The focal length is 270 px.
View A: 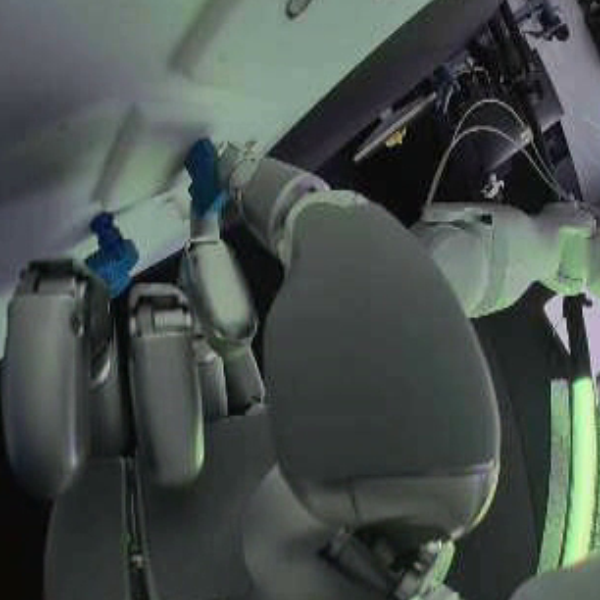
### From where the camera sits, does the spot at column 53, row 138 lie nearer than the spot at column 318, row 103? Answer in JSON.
{"value": true}

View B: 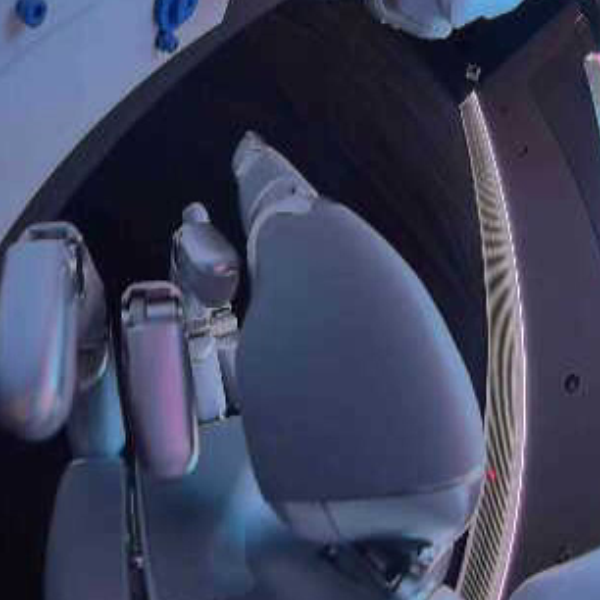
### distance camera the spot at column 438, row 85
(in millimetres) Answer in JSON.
{"value_mm": 1990}

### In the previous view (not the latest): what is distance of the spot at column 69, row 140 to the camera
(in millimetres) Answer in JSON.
{"value_mm": 57}

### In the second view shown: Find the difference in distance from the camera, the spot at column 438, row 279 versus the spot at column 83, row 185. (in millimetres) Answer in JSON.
{"value_mm": 915}

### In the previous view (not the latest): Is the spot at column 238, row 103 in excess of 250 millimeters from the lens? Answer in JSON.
{"value": false}

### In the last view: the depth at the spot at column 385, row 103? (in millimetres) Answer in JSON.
{"value_mm": 1239}

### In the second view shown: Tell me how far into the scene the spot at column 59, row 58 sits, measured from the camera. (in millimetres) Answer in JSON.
{"value_mm": 98}

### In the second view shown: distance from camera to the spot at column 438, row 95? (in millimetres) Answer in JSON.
{"value_mm": 1886}

